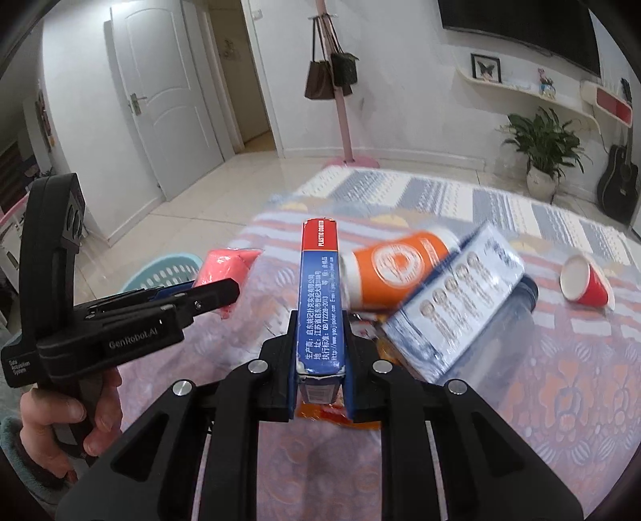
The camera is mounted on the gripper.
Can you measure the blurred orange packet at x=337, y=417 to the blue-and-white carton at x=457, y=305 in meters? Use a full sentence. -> The straight-line distance between the blurred orange packet at x=337, y=417 and the blue-and-white carton at x=457, y=305 is 0.120m.
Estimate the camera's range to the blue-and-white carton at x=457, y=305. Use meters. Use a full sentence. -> From where the picture was taken, the blue-and-white carton at x=457, y=305 is about 0.152m away.
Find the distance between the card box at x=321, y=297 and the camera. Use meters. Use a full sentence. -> In camera coordinates, the card box at x=321, y=297 has a depth of 0.103m.
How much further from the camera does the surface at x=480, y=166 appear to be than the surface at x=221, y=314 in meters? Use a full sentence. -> In this image, the surface at x=480, y=166 is behind the surface at x=221, y=314 by roughly 1.090m.
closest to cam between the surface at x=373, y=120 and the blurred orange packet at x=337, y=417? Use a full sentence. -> Comparing the surface at x=373, y=120 and the blurred orange packet at x=337, y=417, the smaller distance from the camera belongs to the blurred orange packet at x=337, y=417.
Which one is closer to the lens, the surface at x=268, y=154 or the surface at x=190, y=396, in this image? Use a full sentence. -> Depth-wise, of the surface at x=268, y=154 and the surface at x=190, y=396, the nearer is the surface at x=190, y=396.
